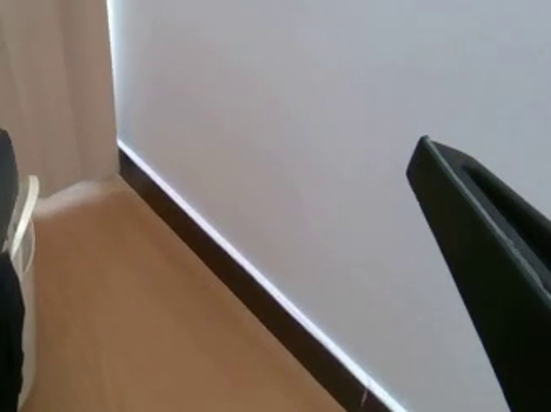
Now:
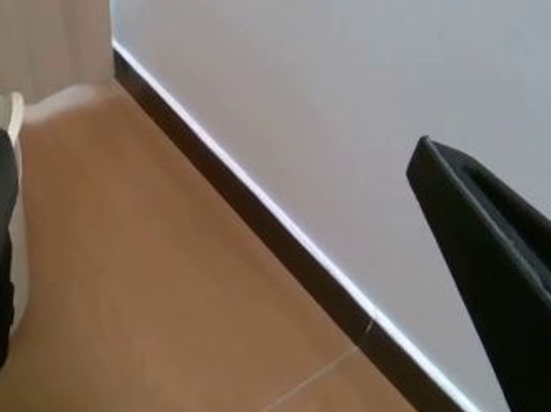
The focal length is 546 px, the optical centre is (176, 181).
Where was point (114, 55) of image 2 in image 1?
[119, 153]
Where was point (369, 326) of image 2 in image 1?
[364, 397]
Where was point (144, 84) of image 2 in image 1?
[146, 178]
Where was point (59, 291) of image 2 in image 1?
[65, 370]
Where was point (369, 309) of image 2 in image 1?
[364, 380]
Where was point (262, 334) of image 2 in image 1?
[263, 410]
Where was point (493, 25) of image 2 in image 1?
[437, 108]
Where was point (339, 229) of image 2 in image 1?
[330, 301]
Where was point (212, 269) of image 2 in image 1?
[213, 348]
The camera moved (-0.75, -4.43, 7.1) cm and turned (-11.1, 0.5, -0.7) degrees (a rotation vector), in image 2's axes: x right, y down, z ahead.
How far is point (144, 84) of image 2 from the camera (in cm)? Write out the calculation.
In image 1: (146, 178)
Lens distortion: small
Without the rotation = (146, 178) rotated by (11.1, -0.5, 0.7) degrees = (141, 70)
Shift in y = 70 − 84 = -14 px
Pixels from centre = 70 − 181 = -111 px
Depth = (focal length × move down − pixels from centre × move ahead) ÷ shift = (546 × (-4.43) − (-111) × 7.1) ÷ (-14) = (-2418.78 − (-788.1)) ÷ (-14) = -1630.68 ÷ (-14) = 116.5 cm
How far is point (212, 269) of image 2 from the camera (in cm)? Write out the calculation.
In image 1: (213, 348)
Lens distortion: small
Without the rotation = (213, 348) rotated by (11.1, -0.5, 0.7) degrees = (206, 238)
Shift in y = 238 − 269 = -31 px
Pixels from centre = 238 − 181 = 57 px
Depth = (focal length × move down − pixels from centre × move ahead) ÷ shift = (546 × (-4.43) − 57 × 7.1) ÷ (-31) = (-2418.78 − 404.7) ÷ (-31) = -2823.48 ÷ (-31) = 91.1 cm
